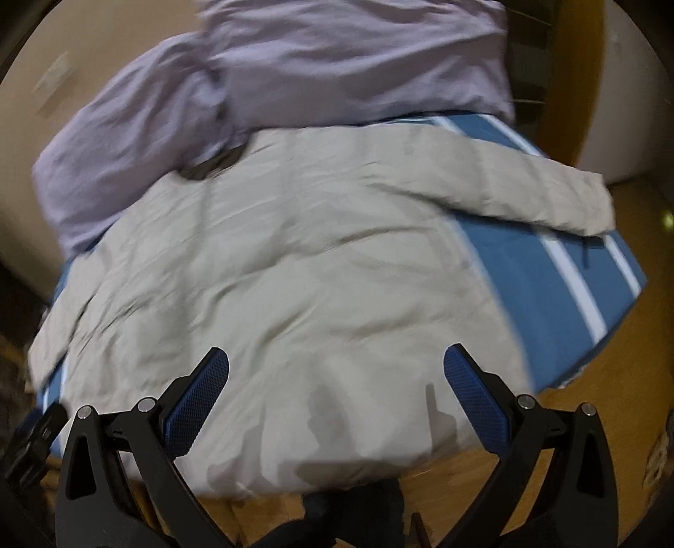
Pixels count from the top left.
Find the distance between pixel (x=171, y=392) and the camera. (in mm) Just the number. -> 72
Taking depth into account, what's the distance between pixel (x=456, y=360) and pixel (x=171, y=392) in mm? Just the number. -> 111
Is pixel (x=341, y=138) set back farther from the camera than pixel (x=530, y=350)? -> Yep
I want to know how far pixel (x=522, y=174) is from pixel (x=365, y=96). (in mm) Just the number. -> 285
